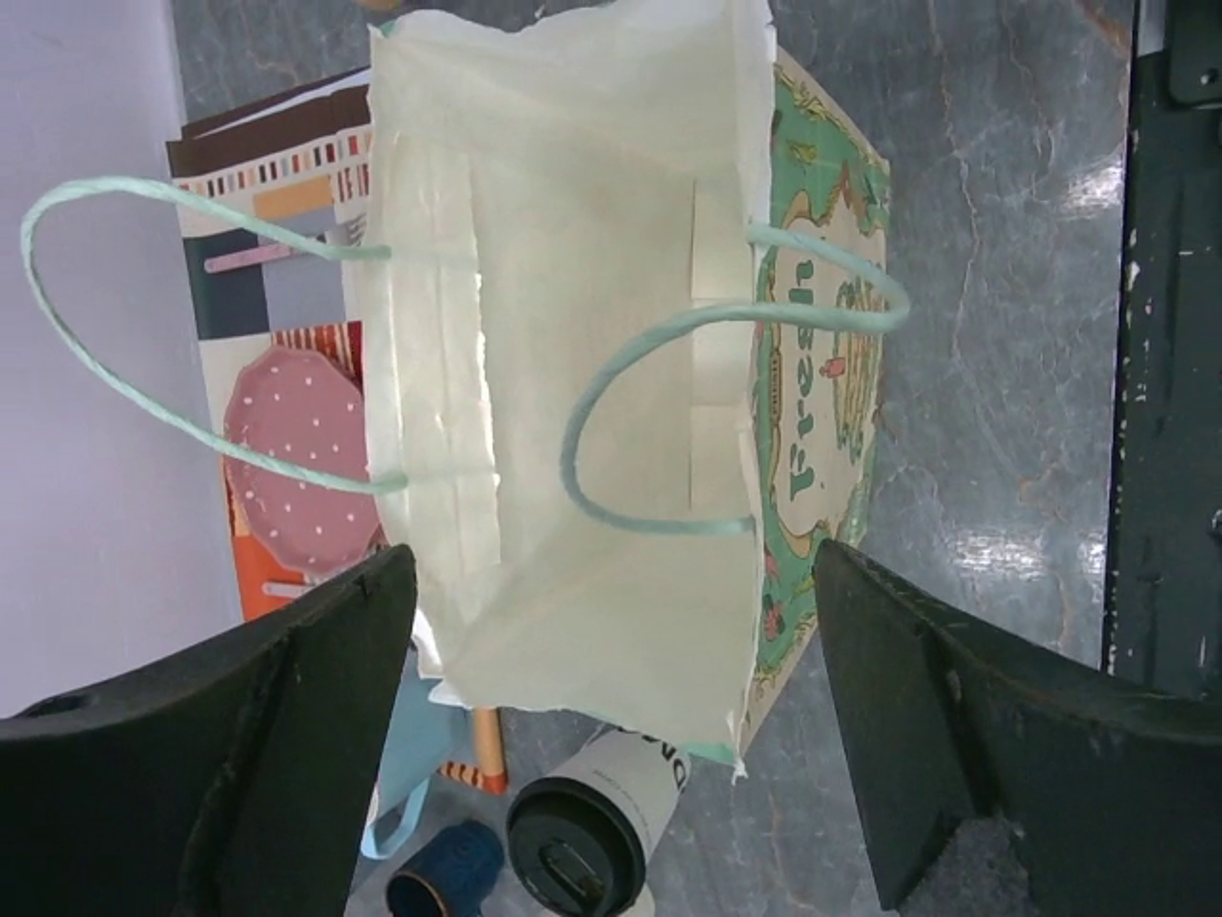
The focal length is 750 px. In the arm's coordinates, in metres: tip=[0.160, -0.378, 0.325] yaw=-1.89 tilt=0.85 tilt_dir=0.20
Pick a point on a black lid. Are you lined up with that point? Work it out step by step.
Black lid: at (562, 860)
Spot straight below the gripper: (779, 471)
Offset right in the image ≈ -0.150 m
Offset up in the image ≈ -0.257 m
Image right, in the arm's axes = (cos(yaw), sin(yaw)) = (cos(-1.89), sin(-1.89)) = (-0.314, -0.949)
Image up, in the arm's axes = (-sin(yaw), cos(yaw)) = (0.949, -0.314)
Move = offset right * image right + offset up * image up = -0.150 * (-0.314, -0.949) + (-0.257) * (0.949, -0.314) = (-0.197, 0.223) m
Target = tip + move = (0.160, -0.378) + (-0.197, 0.223) = (-0.037, -0.155) m
Length of the move = sqrt((-0.197)^2 + 0.223^2) = 0.298 m
Lined up (within 0.02 m)? 0.298 >= 0.02, so no
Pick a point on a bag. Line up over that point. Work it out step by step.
Bag: at (554, 172)
Spot straight below the gripper: (779, 471)
Offset right in the image ≈ -0.112 m
Offset up in the image ≈ 0.109 m
Image right, in the arm's axes = (cos(yaw), sin(yaw)) = (cos(-1.89), sin(-1.89)) = (-0.314, -0.949)
Image up, in the arm's axes = (-sin(yaw), cos(yaw)) = (0.949, -0.314)
Move = offset right * image right + offset up * image up = -0.112 * (-0.314, -0.949) + 0.109 * (0.949, -0.314) = (0.139, 0.072) m
Target = tip + move = (0.160, -0.378) + (0.139, 0.072) = (0.299, -0.306) m
Length of the move = sqrt(0.139^2 + 0.072^2) = 0.157 m
Lined up to begin with (within 0.02 m)? 0.157 >= 0.02, so no
